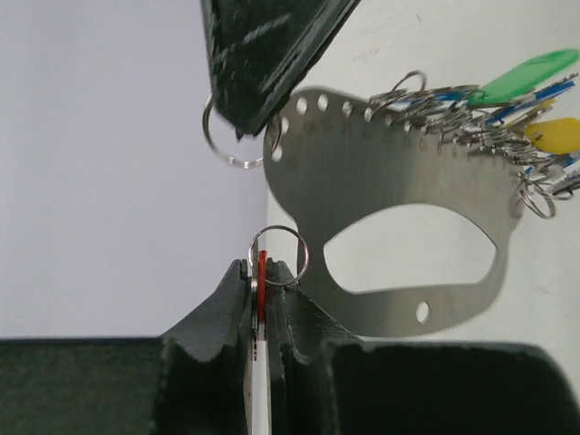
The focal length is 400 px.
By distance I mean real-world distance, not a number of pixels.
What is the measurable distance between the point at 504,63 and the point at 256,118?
35.5 centimetres

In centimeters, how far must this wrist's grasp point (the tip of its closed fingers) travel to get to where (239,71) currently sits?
7.6

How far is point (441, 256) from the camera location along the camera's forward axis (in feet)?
1.385

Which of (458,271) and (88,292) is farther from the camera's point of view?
(88,292)

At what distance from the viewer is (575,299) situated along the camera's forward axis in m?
0.309

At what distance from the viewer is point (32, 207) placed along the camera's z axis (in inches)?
19.87

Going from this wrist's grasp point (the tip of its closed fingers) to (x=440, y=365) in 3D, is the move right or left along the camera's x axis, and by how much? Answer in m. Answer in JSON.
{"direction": "right", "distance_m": 0.024}

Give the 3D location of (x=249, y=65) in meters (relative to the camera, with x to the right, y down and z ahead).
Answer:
(-0.011, -0.038, 0.099)

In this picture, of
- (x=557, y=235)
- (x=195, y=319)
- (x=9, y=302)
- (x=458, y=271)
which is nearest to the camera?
(x=195, y=319)

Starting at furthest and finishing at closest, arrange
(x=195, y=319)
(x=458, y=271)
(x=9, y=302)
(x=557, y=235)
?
1. (x=9, y=302)
2. (x=458, y=271)
3. (x=557, y=235)
4. (x=195, y=319)

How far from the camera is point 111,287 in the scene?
0.528 meters

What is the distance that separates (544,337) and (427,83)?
0.281 metres

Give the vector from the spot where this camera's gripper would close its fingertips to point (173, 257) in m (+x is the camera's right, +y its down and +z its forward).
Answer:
(-0.159, 0.037, 0.411)

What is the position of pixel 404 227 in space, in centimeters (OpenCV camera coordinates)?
(13.2, 1.2, 47.0)

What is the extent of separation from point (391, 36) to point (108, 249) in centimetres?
46.8

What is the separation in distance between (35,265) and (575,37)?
2.057 feet

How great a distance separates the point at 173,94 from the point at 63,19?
177 mm

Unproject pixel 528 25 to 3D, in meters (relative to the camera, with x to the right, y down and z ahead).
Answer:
(0.207, -0.167, 0.356)

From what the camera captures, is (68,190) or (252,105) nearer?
(252,105)

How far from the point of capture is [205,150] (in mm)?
591

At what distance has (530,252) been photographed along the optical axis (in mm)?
341

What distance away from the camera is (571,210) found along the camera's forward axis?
31.7 centimetres

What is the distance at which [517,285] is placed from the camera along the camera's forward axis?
34.7cm

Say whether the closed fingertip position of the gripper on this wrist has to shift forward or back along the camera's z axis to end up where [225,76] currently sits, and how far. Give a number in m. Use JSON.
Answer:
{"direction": "back", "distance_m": 0.047}

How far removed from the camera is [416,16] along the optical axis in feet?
1.546

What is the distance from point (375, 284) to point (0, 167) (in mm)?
513

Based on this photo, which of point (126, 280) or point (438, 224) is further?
point (126, 280)
